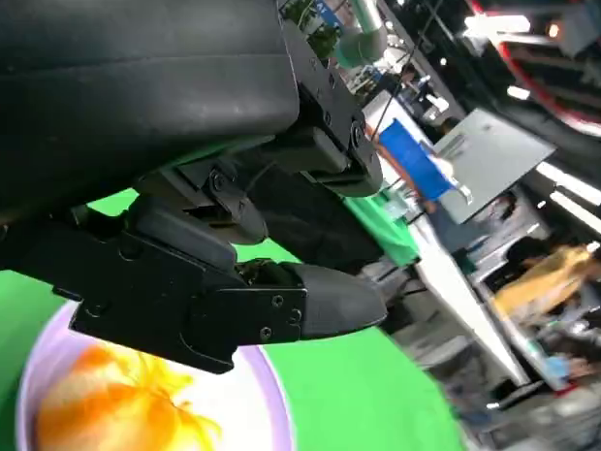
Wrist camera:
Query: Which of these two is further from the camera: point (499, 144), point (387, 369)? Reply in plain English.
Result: Comparing how far point (499, 144) and point (387, 369) are from the camera, the farther is point (499, 144).
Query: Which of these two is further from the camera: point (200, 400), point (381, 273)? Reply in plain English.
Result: Comparing how far point (200, 400) and point (381, 273) are from the camera, the farther is point (381, 273).
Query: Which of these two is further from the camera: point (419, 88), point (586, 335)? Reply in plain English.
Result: Comparing how far point (419, 88) and point (586, 335) are from the camera, the farther is point (419, 88).
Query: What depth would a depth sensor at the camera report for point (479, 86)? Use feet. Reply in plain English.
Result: Along the camera's viewing axis, point (479, 86) is 17.7 ft out.
